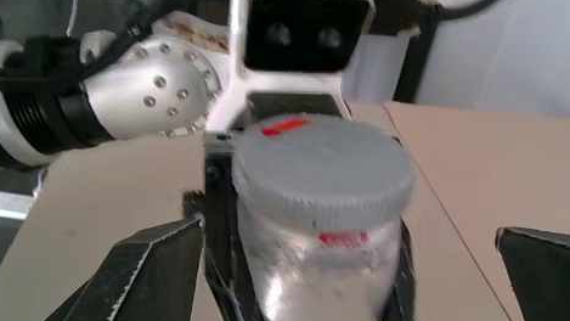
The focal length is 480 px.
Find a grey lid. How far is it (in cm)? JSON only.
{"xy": [328, 174], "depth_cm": 10.9}
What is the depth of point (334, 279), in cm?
11.2
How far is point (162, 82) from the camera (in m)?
0.233
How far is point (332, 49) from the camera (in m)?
0.164
